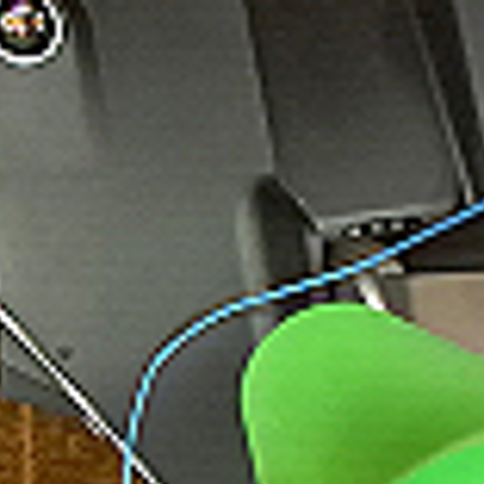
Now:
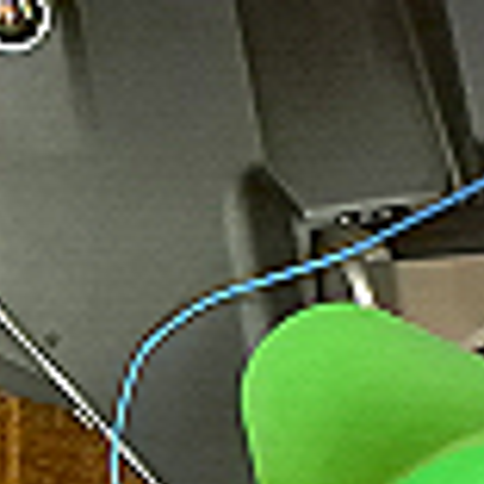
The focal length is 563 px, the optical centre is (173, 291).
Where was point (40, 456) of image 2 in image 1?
out of view
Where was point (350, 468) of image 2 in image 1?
on the gripper
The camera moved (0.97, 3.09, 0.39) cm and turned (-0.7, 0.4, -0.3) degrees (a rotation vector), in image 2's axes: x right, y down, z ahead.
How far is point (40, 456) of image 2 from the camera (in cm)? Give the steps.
In image 1: out of view, so can't triangulate
Estimated depth: about 70.6 cm
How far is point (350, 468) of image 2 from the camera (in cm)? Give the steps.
In image 1: it moves with the camera, so can't triangulate
Estimated depth: about 11.1 cm
